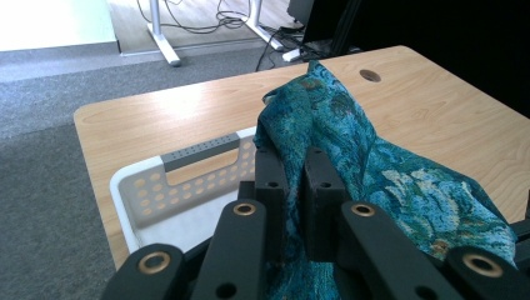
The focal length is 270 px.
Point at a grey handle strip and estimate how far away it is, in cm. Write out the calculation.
Location: (201, 151)
Edge pixels: (164, 163), (239, 138)
Apparent span = sqrt((239 - 164)^2 + (163 - 138)^2) = 79 px
Physical span: about 7.6 cm
Distance = focal length * physical span / apparent span = 270 * 7.6 / 79 = 26.0 cm
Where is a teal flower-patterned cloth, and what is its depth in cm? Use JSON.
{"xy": [440, 208], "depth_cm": 13.5}
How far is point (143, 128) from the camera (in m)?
0.37
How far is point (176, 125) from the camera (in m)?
0.38
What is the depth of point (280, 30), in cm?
210.1
